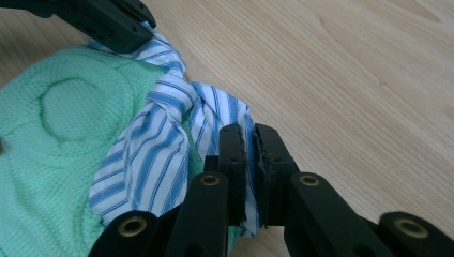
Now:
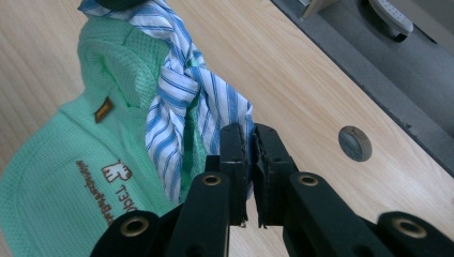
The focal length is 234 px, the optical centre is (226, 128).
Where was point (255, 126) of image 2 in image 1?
on the gripper
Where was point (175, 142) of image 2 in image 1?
moved
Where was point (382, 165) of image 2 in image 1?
out of view
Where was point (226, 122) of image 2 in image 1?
moved
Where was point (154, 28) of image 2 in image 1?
moved
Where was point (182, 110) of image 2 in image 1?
moved
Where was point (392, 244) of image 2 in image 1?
on the gripper
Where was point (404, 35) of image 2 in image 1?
out of view
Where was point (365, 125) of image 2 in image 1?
out of view
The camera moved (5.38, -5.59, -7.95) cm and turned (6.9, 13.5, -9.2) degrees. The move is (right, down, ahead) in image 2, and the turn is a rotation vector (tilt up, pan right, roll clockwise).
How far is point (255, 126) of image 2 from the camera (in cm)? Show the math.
Same point in image 1: it moves with the camera, so can't triangulate
Depth ~ 9.5 cm
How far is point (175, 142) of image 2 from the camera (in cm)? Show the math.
Same point in image 1: it moved, so can't triangulate
Depth ~ 9.8 cm
